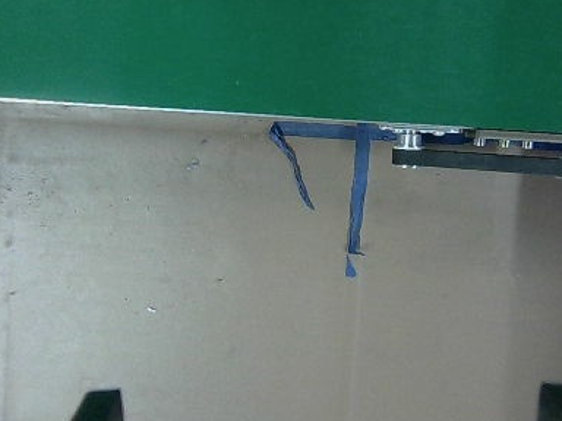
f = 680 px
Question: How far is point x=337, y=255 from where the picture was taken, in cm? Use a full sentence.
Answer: The camera sees point x=337, y=255 at a depth of 48.3 cm.

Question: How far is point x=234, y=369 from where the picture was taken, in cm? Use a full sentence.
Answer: The camera sees point x=234, y=369 at a depth of 49.6 cm.

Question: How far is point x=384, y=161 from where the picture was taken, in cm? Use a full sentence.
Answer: The camera sees point x=384, y=161 at a depth of 47.3 cm.

